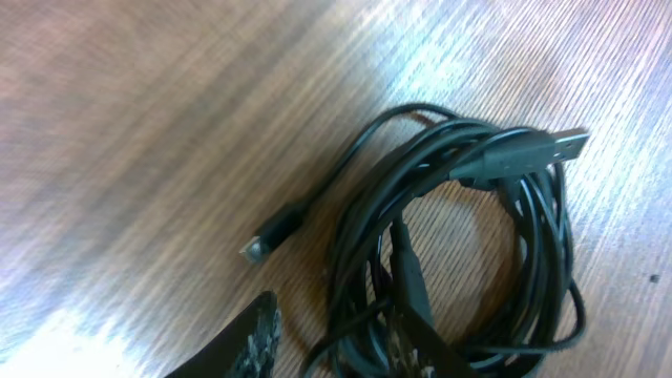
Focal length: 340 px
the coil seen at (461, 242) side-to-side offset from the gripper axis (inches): 2.1 right
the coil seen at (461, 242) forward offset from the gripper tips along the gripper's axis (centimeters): 5.0
